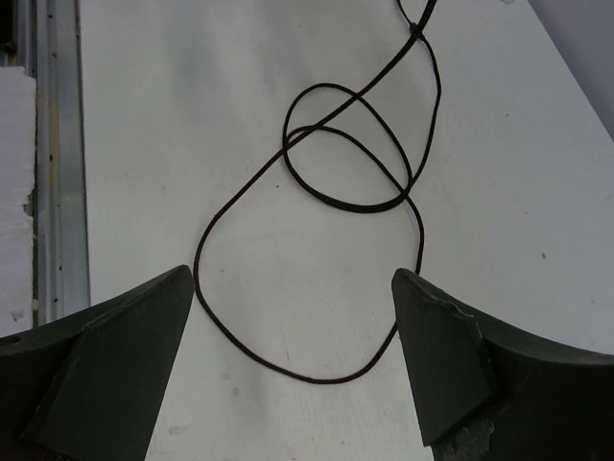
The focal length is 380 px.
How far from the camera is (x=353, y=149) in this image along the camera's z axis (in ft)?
1.44

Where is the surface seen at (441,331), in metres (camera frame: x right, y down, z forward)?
(0.035, 0.025, 0.098)

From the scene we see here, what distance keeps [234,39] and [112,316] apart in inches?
18.13

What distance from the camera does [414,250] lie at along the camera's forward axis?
405mm

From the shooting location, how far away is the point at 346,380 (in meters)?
0.34

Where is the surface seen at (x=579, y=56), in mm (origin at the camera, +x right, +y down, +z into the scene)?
(429, -283, 585)

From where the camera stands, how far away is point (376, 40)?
52.3cm

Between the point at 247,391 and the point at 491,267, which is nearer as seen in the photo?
the point at 247,391

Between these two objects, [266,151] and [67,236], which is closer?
[67,236]

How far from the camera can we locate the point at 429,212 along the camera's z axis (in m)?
0.43

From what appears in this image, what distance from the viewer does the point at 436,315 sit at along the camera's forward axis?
0.10 metres

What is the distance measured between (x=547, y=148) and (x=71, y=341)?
595 mm

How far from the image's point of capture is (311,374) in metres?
0.33

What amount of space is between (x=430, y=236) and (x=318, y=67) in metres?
0.26

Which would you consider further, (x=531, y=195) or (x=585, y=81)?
(x=585, y=81)

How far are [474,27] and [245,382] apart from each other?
0.61 meters

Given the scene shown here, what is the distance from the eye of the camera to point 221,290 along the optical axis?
0.34 m
